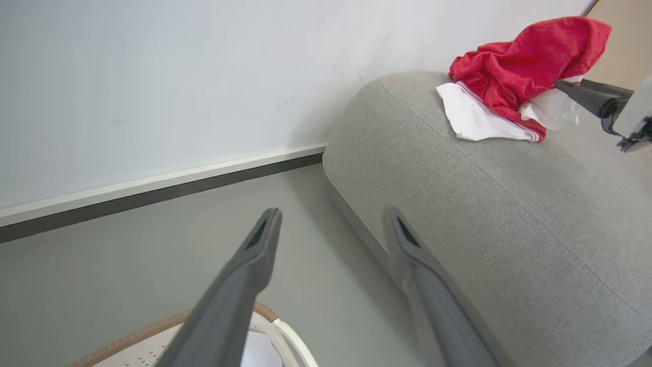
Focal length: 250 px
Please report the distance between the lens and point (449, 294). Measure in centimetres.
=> 6.3 cm
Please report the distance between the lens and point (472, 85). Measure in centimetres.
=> 41.6 cm
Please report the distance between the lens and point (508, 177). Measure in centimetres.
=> 32.6 cm
